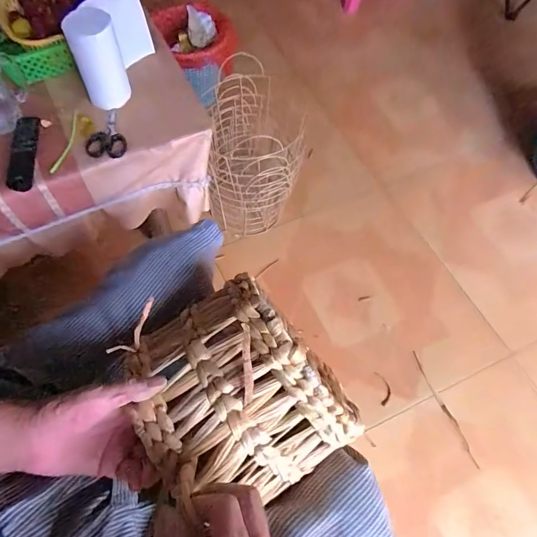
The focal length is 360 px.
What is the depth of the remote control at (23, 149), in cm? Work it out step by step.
Edges: (28, 116), (17, 191)
Real size parallel to the image plane ≈ 12.3 cm
Apparent size = √((28 - 17)² + (191 - 116)²) = 76 px
Distance = focal length × real size / apparent size = 360 × 12.3 / 76 = 58.3 cm
